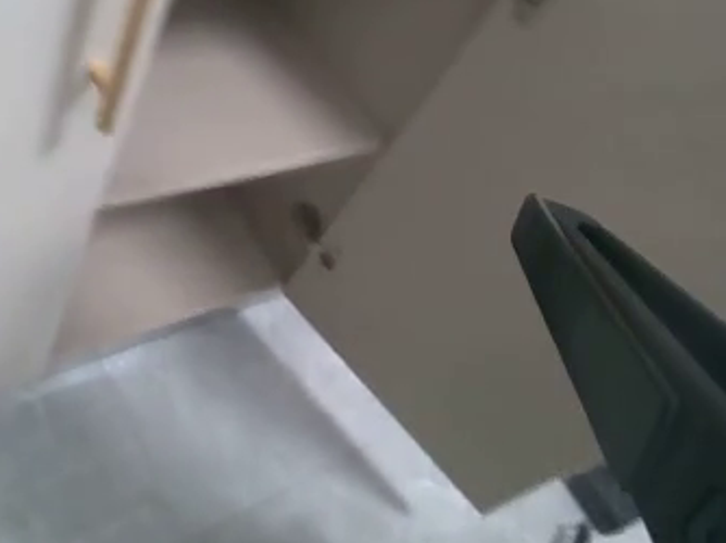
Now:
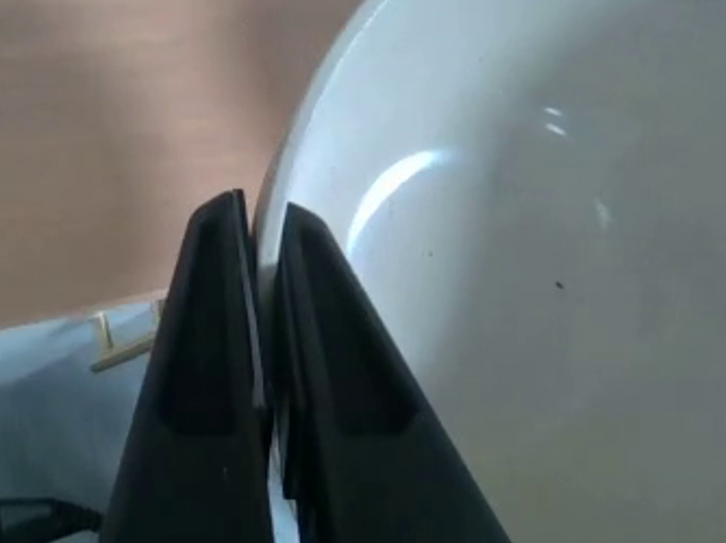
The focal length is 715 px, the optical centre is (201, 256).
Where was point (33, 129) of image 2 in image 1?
out of view
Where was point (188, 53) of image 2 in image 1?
out of view
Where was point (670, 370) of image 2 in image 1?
out of view
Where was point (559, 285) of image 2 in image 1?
out of view
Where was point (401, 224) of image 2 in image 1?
out of view
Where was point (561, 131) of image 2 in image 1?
out of view
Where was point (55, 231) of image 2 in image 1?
out of view
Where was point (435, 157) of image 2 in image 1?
out of view
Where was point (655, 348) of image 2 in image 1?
out of view
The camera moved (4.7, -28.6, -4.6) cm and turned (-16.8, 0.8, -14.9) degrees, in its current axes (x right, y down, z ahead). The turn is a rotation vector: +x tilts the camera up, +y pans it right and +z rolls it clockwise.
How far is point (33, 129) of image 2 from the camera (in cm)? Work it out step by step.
Match in image 1: out of view, so can't triangulate
Depth by eye ~ 22.8 cm
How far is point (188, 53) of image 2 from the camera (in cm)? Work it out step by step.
Match in image 1: out of view, so can't triangulate
Depth by eye ~ 26.6 cm
